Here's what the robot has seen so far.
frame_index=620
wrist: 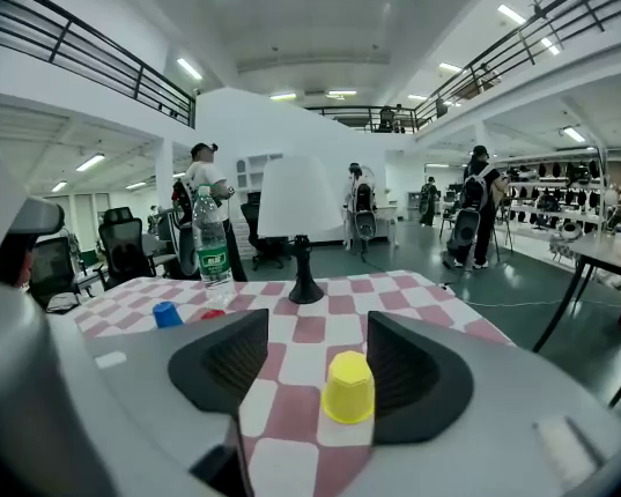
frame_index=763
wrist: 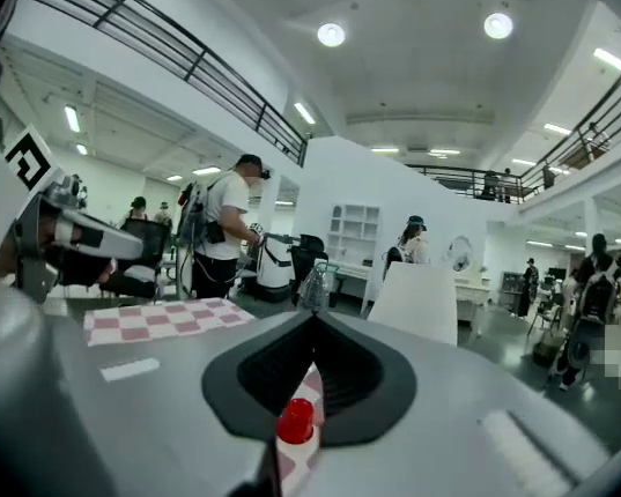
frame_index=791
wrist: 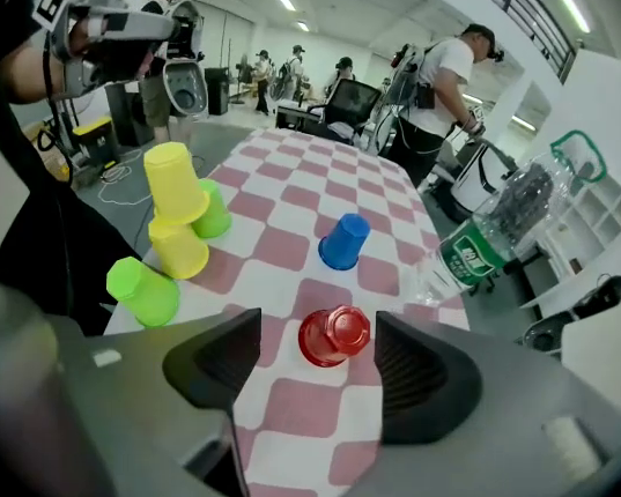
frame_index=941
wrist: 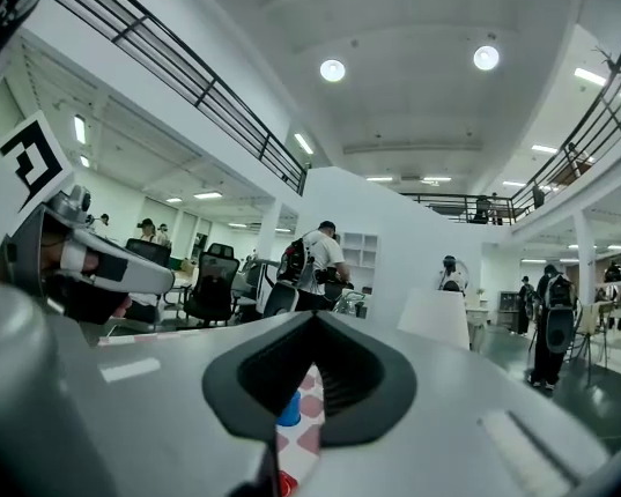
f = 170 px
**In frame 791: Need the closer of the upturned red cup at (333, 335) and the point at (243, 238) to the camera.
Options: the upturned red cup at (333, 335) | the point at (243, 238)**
the upturned red cup at (333, 335)

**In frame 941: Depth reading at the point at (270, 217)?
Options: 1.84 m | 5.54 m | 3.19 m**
3.19 m

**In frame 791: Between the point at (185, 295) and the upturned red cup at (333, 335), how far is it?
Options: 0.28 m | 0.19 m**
0.19 m

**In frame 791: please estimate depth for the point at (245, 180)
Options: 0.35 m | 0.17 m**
0.35 m

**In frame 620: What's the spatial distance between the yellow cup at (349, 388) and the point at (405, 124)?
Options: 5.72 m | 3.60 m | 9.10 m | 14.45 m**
5.72 m

